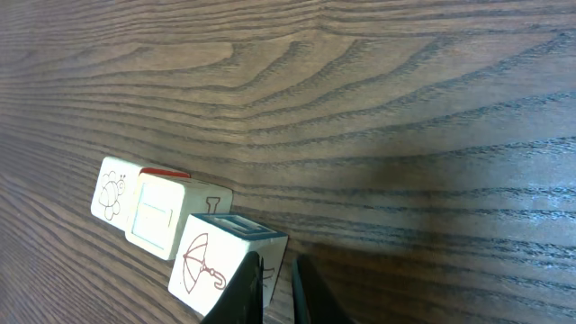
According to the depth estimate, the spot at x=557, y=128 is 86 mm from the camera.
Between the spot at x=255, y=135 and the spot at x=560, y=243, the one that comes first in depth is the spot at x=560, y=243.
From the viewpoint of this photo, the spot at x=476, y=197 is 92 mm away.
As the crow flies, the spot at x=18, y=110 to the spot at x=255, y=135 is 285 mm.
